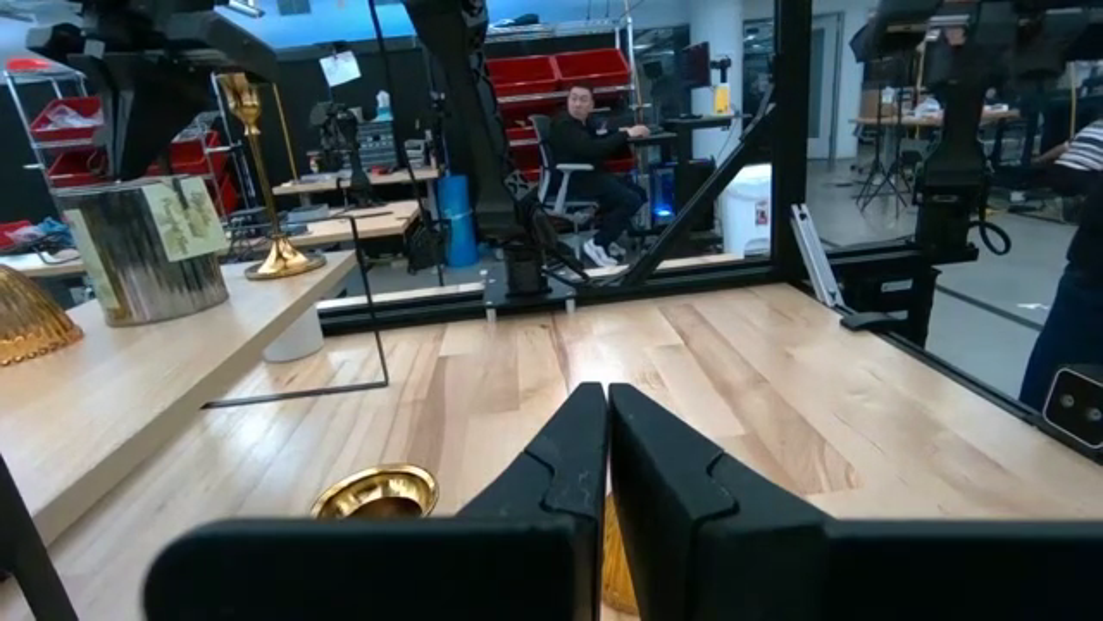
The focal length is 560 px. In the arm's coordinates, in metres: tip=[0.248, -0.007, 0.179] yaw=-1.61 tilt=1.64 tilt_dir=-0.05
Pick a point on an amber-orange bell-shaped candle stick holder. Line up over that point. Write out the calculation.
Amber-orange bell-shaped candle stick holder: at (40, 328)
Spot straight below the gripper: below the image
Gap right in the image ≈ -0.332 m
Gap up in the image ≈ 0.225 m
Image right, in the arm's axes = (cos(yaw), sin(yaw)) = (cos(-1.61), sin(-1.61)) = (-0.039, -0.999)
Image up, in the arm's axes = (-sin(yaw), cos(yaw)) = (0.999, -0.039)
Move = gap right · image right + gap up · image up = -0.332 · (-0.039, -0.999) + 0.225 · (0.999, -0.039) = (0.238, 0.323) m
Target = tip + move = (0.248, -0.007) + (0.238, 0.323) = (0.486, 0.316) m
Distance to move = √(0.238² + 0.323²) = 0.401 m
Lined up to begin with (within 0.02 m)? 0.401 ≥ 0.02, so no
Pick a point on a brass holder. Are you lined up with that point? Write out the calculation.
Brass holder: at (285, 264)
Spot straight below the gripper: below the image
Gap right in the image ≈ -0.244 m
Gap up in the image ≈ 0.367 m
Image right, in the arm's axes = (cos(yaw), sin(yaw)) = (cos(-1.61), sin(-1.61)) = (-0.039, -0.999)
Image up, in the arm's axes = (-sin(yaw), cos(yaw)) = (0.999, -0.039)
Move = gap right · image right + gap up · image up = -0.244 · (-0.039, -0.999) + 0.367 · (0.999, -0.039) = (0.376, 0.229) m
Target = tip + move = (0.248, -0.007) + (0.376, 0.229) = (0.624, 0.222) m
Distance to move = √(0.376² + 0.229²) = 0.440 m
Lined up (within 0.02 m)? 0.440 ≥ 0.02, so no
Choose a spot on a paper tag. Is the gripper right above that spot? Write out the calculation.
Paper tag: at (190, 226)
Spot straight below the gripper: below the image
Gap right in the image ≈ -0.267 m
Gap up in the image ≈ 0.292 m
Image right, in the arm's axes = (cos(yaw), sin(yaw)) = (cos(-1.61), sin(-1.61)) = (-0.039, -0.999)
Image up, in the arm's axes = (-sin(yaw), cos(yaw)) = (0.999, -0.039)
Move = gap right · image right + gap up · image up = -0.267 · (-0.039, -0.999) + 0.292 · (0.999, -0.039) = (0.302, 0.255) m
Target = tip + move = (0.248, -0.007) + (0.302, 0.255) = (0.550, 0.248) m
Distance to move = √(0.302² + 0.255²) = 0.395 m
Lined up (within 0.02 m)? 0.395 ≥ 0.02, so no
